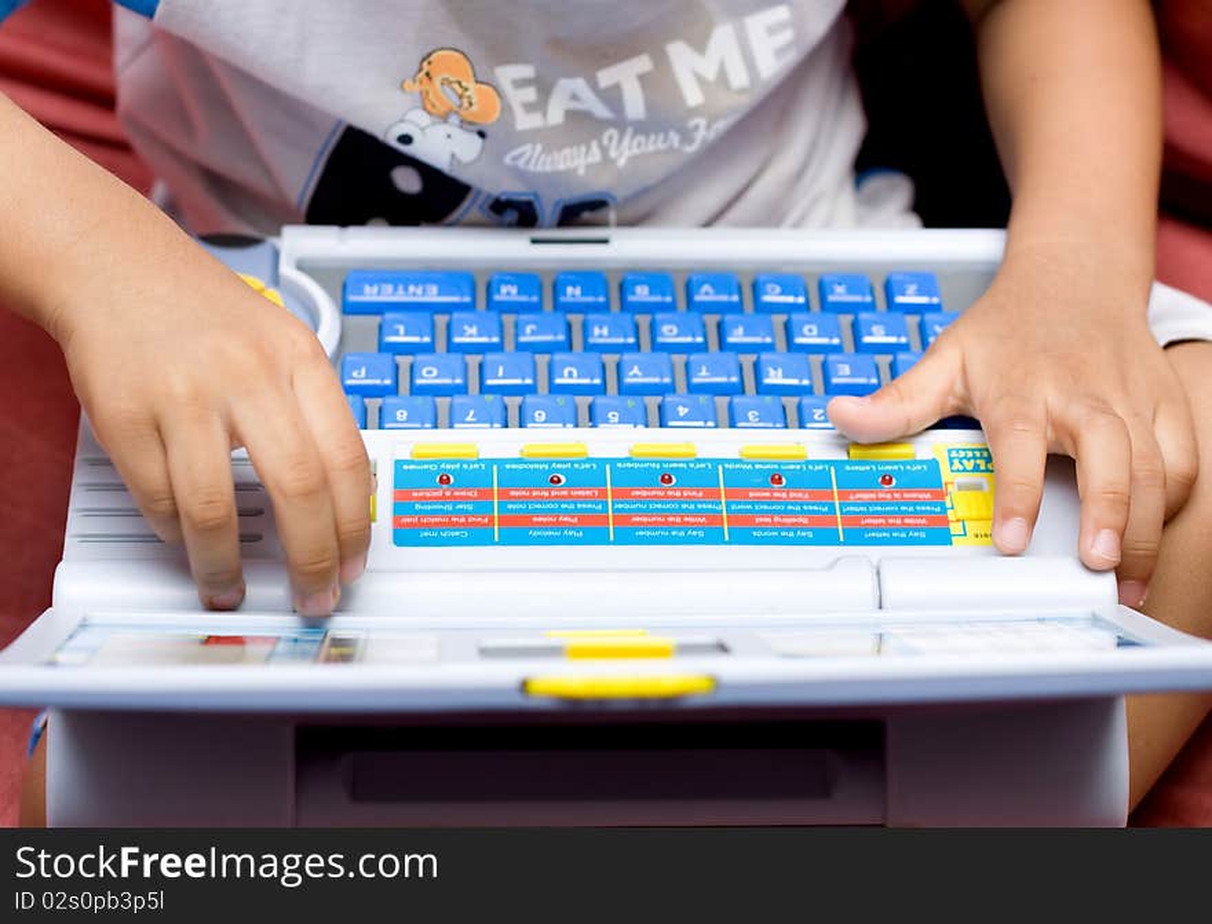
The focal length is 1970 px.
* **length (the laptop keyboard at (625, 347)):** 172 mm.
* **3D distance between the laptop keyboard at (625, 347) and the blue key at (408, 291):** 65 mm.
